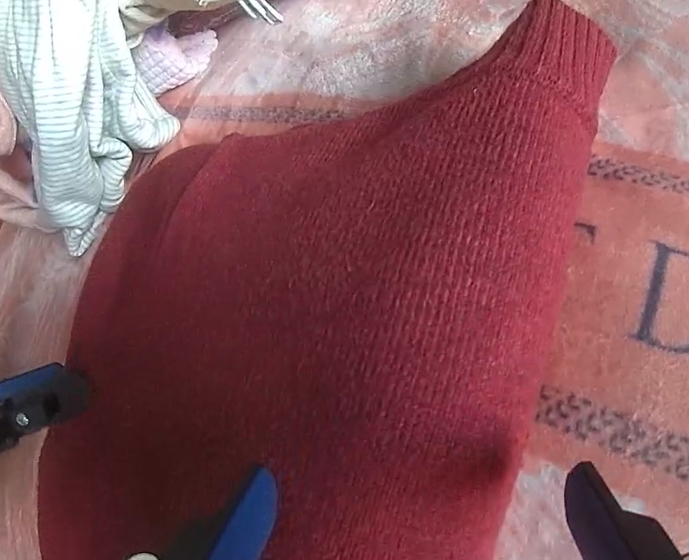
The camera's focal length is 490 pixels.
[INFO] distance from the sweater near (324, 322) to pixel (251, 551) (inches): 2.9
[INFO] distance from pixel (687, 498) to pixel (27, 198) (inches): 22.5
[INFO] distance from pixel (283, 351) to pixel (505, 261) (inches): 2.9
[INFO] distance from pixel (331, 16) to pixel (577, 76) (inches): 9.0
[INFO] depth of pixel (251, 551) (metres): 0.093
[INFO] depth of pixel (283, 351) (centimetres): 15.2
